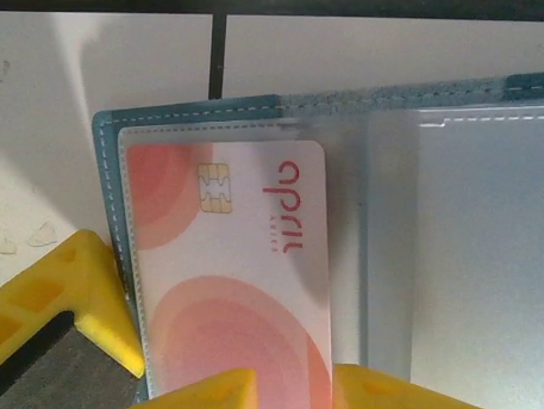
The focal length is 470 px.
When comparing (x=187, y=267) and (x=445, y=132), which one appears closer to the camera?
(x=445, y=132)

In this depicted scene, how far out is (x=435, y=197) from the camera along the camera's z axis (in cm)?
8.5

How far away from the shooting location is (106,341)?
0.354 ft

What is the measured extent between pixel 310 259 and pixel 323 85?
37 millimetres

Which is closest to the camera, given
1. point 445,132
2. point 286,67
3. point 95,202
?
point 445,132

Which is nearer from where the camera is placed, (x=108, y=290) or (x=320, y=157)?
(x=320, y=157)

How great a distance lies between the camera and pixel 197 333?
11.9 cm

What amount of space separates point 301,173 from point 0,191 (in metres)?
0.118

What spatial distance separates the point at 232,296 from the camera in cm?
11.1

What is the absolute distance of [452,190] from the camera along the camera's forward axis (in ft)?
0.275

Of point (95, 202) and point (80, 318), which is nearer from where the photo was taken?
point (80, 318)

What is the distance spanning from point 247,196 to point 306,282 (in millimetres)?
23

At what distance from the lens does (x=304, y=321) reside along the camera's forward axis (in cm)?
10.3

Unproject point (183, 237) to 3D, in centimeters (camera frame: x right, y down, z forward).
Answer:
(-2.1, 0.8, 11.5)

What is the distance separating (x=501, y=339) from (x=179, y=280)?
74 millimetres

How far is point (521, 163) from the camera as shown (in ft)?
0.257

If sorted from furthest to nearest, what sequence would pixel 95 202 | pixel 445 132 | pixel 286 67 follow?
pixel 95 202 → pixel 286 67 → pixel 445 132

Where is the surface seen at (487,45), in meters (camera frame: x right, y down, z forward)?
(0.039, -0.029, 0.085)

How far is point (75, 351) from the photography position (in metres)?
0.101

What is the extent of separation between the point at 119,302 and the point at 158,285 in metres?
0.011

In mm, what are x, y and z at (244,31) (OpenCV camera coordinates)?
(-6, -39, 107)

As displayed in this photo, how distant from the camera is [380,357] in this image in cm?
9.6

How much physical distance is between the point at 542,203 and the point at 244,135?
0.059 m
